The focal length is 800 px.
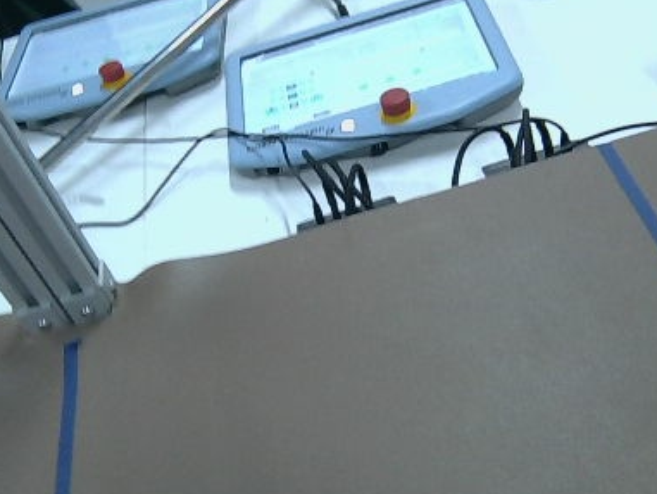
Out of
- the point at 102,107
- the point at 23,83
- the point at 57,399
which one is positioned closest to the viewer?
the point at 57,399

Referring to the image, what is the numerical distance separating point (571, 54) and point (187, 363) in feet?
1.674

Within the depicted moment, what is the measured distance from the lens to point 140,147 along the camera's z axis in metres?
0.832

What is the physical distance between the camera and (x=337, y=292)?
50.1 cm

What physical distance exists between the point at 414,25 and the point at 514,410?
1.671 ft

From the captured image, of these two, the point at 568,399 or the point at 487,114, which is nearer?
the point at 568,399

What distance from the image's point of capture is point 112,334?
518 millimetres

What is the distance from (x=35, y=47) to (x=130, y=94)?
0.717ft

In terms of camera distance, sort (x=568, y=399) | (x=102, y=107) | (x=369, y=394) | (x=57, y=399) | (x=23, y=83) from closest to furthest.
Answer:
(x=568, y=399)
(x=369, y=394)
(x=57, y=399)
(x=102, y=107)
(x=23, y=83)

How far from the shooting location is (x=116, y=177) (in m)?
0.810

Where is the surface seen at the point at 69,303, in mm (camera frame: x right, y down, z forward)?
(-173, 37, 528)

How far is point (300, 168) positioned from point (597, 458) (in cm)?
41.4

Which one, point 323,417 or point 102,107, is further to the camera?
point 102,107

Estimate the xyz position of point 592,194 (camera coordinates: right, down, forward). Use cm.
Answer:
(16.9, -3.4, 51.3)

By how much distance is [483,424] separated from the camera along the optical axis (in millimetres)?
421

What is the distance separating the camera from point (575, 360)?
0.435m

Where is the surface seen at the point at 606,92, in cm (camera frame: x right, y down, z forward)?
(25.0, -13.9, 72.5)

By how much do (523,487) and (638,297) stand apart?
135 mm

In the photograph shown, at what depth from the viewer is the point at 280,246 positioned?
1.769ft

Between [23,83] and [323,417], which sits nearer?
[323,417]

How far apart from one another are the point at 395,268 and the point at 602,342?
133 mm

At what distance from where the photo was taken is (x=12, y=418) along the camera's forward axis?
1.597ft

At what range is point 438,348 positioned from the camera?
0.458 m
